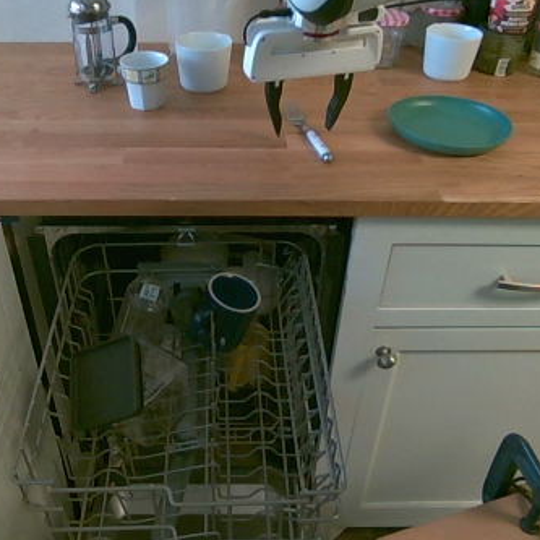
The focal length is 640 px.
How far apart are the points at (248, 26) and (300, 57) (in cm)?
8.7
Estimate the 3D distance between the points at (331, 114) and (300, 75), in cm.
9.7
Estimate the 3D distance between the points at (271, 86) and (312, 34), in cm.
9.3
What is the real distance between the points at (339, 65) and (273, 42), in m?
0.111
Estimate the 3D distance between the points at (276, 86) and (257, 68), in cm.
4.8
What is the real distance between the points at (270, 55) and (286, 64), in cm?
2.8
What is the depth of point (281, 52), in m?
0.886
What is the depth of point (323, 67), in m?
0.913
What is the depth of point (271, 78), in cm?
90.7
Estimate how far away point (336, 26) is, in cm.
85.1
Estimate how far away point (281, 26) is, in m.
0.868
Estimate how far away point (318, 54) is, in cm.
89.8
